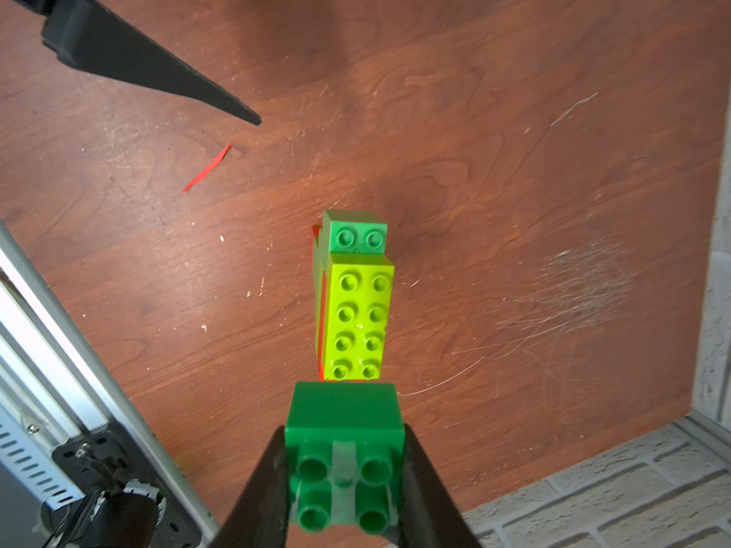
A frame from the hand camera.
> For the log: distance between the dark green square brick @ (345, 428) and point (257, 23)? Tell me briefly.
Just about 274 millimetres.
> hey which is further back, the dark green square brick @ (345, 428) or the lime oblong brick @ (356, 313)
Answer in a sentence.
The lime oblong brick is further.
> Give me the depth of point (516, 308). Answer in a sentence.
The depth is 393 millimetres.
